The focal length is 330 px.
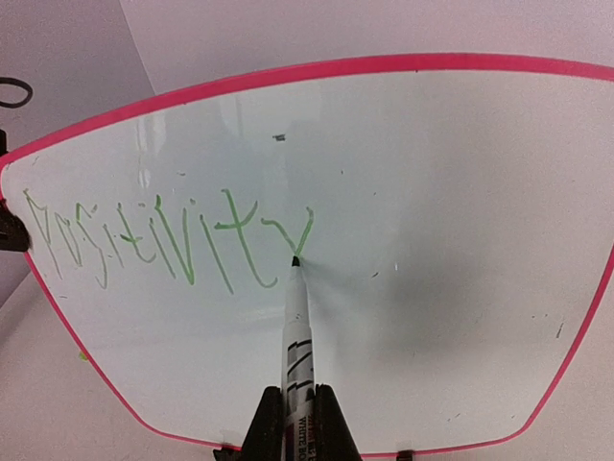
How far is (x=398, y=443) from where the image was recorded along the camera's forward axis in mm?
212

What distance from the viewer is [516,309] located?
140 mm

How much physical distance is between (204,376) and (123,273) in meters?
0.087

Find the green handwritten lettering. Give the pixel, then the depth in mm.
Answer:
(173, 239), 147 mm

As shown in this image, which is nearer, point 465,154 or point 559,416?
point 465,154

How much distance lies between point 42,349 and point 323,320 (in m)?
0.482

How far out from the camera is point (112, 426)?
0.290 m

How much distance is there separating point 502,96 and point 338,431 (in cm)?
11.7

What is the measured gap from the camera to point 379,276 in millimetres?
141

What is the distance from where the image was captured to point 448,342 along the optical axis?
15.6cm

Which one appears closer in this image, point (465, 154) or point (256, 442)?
point (256, 442)

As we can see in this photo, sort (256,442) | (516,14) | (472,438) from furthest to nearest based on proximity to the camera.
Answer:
(516,14)
(472,438)
(256,442)

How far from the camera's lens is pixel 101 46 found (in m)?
0.569

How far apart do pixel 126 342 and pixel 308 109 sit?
0.618 ft

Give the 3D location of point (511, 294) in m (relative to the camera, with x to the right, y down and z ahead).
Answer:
(0.104, 0.031, 0.136)

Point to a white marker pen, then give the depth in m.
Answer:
(298, 336), 0.106 m

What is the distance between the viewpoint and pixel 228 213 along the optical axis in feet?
0.447

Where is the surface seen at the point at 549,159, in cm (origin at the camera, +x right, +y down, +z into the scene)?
(9.9, -2.8, 10.4)

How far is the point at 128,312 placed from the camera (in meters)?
0.179
